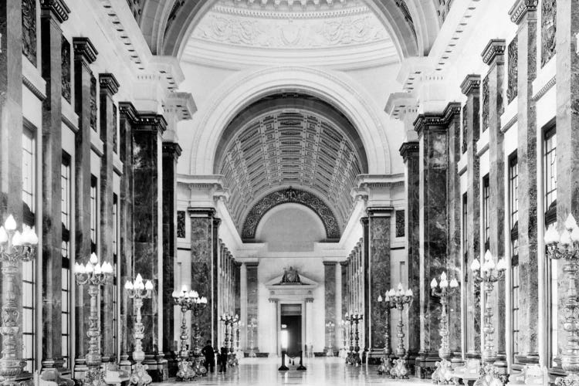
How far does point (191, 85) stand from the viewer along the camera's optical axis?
44.6 m

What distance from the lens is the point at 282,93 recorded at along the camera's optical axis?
48.2 metres

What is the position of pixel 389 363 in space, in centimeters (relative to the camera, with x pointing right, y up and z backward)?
(379, -648, -3538)

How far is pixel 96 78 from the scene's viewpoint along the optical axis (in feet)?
76.9

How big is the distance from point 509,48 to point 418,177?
37.3ft

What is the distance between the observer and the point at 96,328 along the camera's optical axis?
719 inches

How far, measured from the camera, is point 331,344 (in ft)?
243

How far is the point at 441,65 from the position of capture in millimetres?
27391

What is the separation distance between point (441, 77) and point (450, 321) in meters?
7.33

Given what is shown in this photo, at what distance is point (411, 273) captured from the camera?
31.6 meters

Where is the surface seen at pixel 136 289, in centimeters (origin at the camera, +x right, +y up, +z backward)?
(-378, -239, -2305)

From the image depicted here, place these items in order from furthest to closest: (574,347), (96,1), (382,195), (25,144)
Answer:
(382,195) → (96,1) → (25,144) → (574,347)

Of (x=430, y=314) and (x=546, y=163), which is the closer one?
(x=546, y=163)

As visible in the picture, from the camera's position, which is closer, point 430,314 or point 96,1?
point 96,1

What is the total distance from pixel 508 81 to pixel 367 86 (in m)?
25.4

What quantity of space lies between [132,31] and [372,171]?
926 inches

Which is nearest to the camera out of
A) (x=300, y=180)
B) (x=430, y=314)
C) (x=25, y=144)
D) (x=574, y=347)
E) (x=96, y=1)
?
(x=574, y=347)

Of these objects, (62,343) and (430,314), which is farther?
(430,314)

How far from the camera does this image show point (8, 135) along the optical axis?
1452 centimetres

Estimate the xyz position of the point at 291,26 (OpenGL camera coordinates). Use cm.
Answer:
(10, 820, -4606)

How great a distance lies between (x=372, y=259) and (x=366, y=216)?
3.18 metres

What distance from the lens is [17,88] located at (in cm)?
1493

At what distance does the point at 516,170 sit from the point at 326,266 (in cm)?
5612
